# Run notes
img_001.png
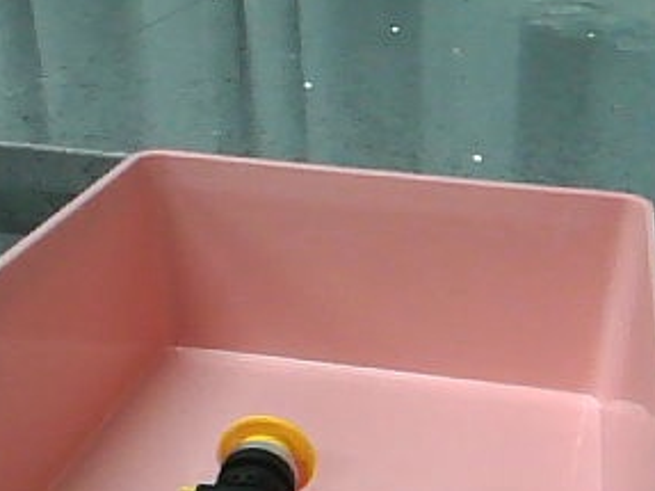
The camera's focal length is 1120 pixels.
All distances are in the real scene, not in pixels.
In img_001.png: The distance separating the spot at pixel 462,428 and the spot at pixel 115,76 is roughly 32.4 cm.
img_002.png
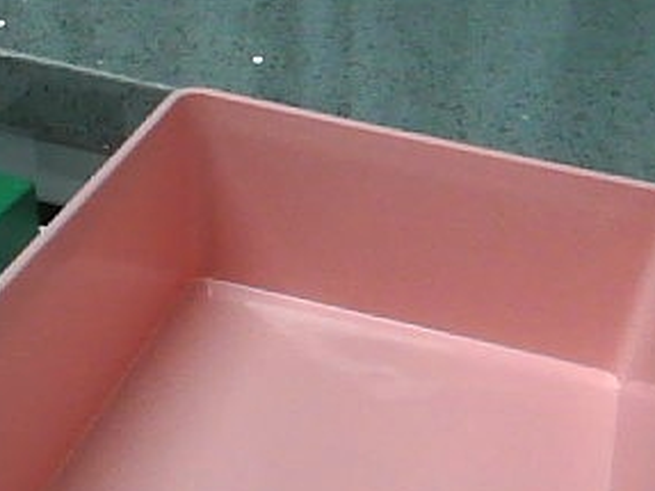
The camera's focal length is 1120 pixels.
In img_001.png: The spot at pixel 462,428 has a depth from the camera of 49.9 cm.
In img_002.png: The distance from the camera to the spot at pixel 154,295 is 51.7 cm.
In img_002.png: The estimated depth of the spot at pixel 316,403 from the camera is 49.8 cm.
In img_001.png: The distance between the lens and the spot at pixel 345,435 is 49.1 cm.
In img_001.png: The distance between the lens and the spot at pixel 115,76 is 69.0 cm.
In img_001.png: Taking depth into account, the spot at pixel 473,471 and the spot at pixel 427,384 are 7.4 cm apart.
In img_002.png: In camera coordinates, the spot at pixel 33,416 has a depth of 42.2 cm.
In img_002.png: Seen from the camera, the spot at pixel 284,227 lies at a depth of 54.1 cm.
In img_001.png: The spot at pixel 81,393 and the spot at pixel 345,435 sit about 11.4 cm from each other.
